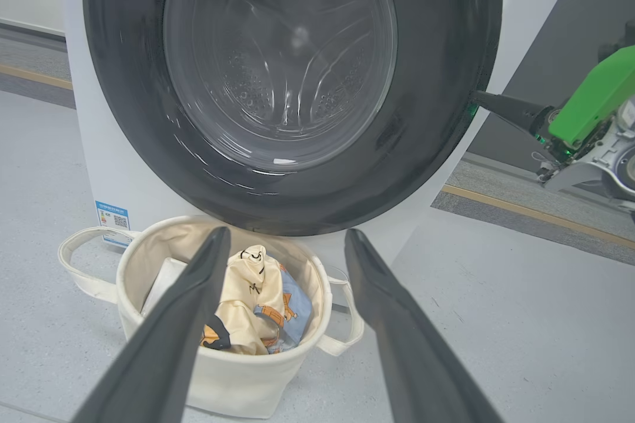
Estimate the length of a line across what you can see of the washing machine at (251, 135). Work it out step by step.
Actual span ≈ 64.0 cm
Endpoints: (81, 135), (474, 135)
Span in pixels = 474 − 81 = 393 px
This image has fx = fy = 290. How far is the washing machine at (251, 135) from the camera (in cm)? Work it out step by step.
Depth = focal length × actual span ÷ span in pixels = 290 × 64.0 ÷ 393 = 47.2 cm
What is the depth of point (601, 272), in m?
1.141
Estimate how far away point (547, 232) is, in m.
1.243
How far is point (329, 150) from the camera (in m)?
0.446
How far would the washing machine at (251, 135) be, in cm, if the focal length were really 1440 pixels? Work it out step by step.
Depth = focal length × actual span ÷ span in pixels = 1440 × 64.0 ÷ 393 = 234.5 cm
